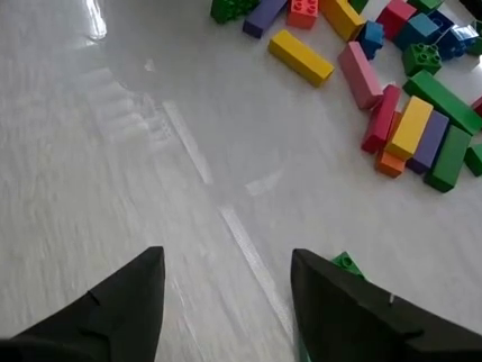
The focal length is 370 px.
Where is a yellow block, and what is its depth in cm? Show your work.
Pixel: (291, 51)
Endpoints: (273, 37), (327, 78)
Apparent span = √((327 − 273)² + (78 − 37)²) = 68 px
Physical span ≈ 7.6 cm
Distance from the camera = focal length × physical span / apparent span = 370 × 7.6 / 68 = 41.4 cm
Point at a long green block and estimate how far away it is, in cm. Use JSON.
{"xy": [440, 178], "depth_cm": 35.6}
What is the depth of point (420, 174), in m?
0.37
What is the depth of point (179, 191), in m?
0.34
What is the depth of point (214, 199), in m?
0.34
